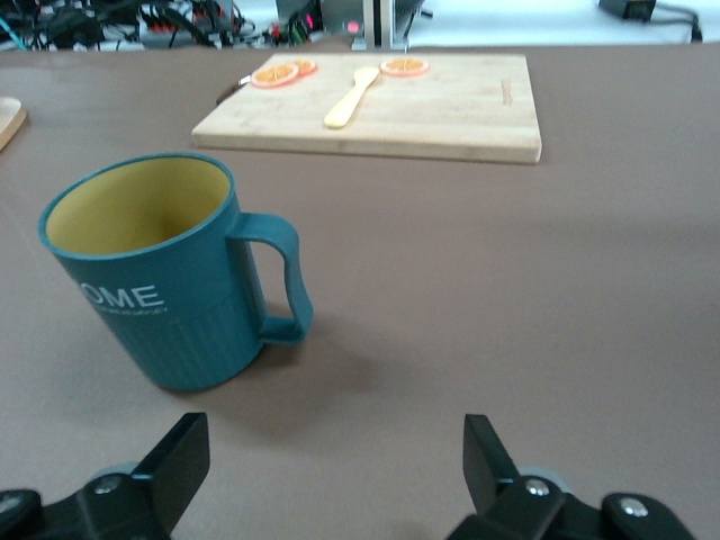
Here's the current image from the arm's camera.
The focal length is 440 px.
Operator: Does hugging the right side of the frame give more or less clearance from the cup than hugging the left side?
Robot: more
Operator: Would it be wrong to say the gripper is to the left of the cup in the wrist camera image?
Robot: yes
